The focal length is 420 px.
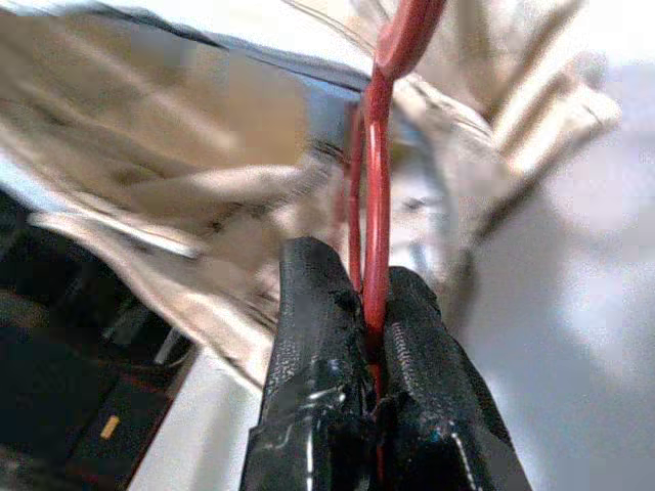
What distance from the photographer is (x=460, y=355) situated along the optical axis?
0.07 metres

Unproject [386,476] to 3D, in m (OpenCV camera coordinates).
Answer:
(0.009, 0.035, 0.062)

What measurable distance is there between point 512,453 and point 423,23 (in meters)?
0.06

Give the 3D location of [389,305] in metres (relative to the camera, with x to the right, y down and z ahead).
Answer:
(0.011, 0.011, 0.074)

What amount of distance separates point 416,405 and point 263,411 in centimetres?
2.1

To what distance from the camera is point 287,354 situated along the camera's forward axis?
0.06 m

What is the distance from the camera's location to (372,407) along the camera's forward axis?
0.06m

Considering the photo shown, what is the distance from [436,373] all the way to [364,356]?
11 millimetres

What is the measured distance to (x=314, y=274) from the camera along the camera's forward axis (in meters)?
0.08

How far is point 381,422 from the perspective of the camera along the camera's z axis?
62 millimetres

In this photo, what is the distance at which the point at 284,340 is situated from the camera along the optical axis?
0.07 m

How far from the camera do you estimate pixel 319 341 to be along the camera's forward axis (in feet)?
0.20

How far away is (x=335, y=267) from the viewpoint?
0.08m

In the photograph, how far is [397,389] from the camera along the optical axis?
0.199ft

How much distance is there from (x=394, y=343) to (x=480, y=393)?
1.4cm

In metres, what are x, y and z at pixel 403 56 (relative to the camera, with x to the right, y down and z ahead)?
(0.012, -0.029, 0.066)

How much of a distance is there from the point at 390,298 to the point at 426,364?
16mm
